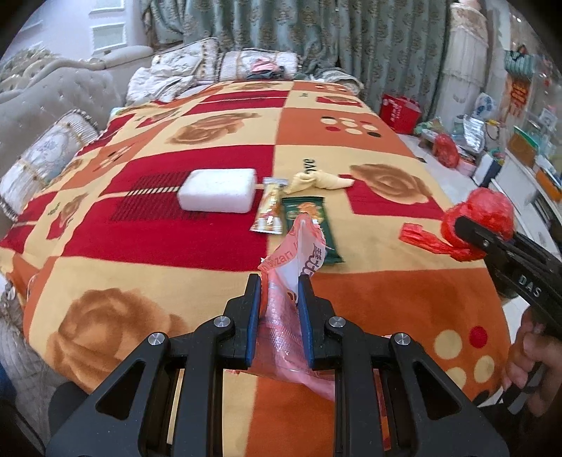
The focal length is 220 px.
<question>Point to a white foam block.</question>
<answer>column 218, row 190</answer>
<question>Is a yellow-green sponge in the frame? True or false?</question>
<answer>False</answer>
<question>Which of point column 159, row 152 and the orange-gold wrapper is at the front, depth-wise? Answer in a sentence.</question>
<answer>From the camera's viewpoint, the closer of point column 159, row 152 and the orange-gold wrapper is the orange-gold wrapper.</answer>
